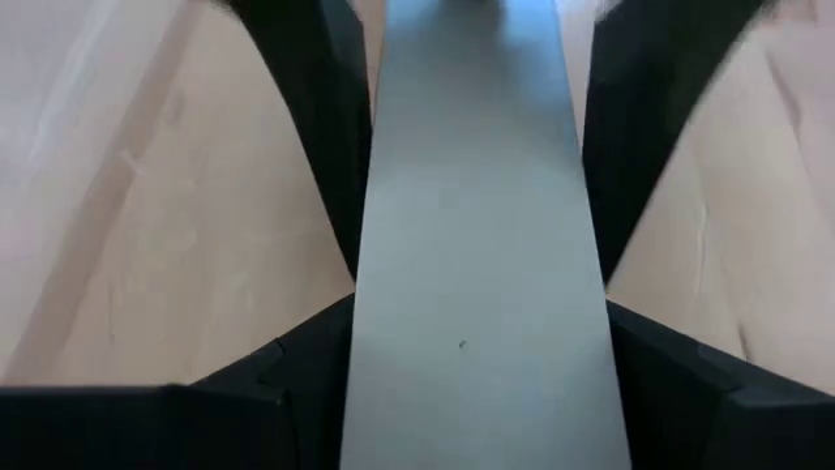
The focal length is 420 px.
the plain white cover strip at pixel column 483, row 383 less than 20 mm from the end effector fingertips
True or false?
False
